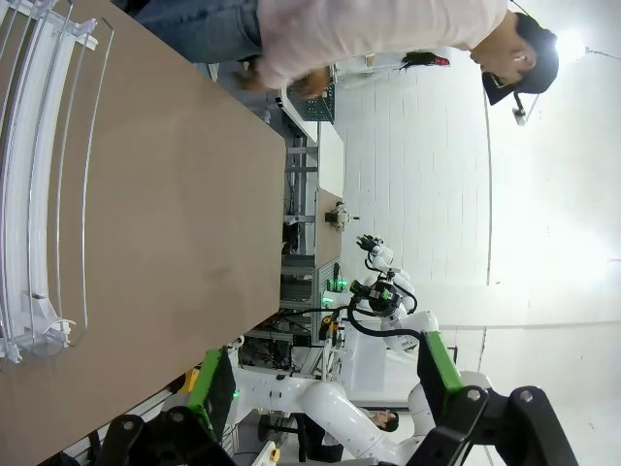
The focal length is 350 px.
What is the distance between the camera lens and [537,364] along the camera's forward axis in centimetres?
382.4

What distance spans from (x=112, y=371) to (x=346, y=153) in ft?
13.29

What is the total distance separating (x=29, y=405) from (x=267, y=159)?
2.868 ft

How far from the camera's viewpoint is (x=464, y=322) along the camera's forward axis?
4040 millimetres

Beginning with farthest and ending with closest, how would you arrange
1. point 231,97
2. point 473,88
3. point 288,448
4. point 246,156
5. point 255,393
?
1. point 473,88
2. point 288,448
3. point 255,393
4. point 246,156
5. point 231,97

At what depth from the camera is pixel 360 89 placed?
13.522 feet

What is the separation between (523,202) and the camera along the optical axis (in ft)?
12.41

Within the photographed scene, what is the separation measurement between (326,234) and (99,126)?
233.7cm

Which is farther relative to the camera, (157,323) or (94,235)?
(157,323)

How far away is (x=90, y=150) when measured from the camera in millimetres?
382

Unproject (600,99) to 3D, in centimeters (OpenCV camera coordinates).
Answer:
(394.6, -191.0, 338.2)

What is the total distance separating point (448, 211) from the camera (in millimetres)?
4004

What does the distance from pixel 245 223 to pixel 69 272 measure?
550 millimetres

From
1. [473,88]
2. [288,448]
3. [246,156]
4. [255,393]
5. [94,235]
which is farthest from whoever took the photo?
[473,88]

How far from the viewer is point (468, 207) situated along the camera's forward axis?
155.37 inches

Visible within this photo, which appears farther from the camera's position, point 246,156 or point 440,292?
point 440,292

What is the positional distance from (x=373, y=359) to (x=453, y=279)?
194.3 cm

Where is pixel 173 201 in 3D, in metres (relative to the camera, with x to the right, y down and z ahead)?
(-0.242, -0.065, 0.577)

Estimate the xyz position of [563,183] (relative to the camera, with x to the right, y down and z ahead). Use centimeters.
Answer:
(317.5, -69.3, 363.4)

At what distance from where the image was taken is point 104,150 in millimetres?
406

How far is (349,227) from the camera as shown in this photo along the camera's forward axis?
4.28 metres

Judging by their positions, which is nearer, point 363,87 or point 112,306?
point 112,306

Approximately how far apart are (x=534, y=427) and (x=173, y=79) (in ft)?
2.10
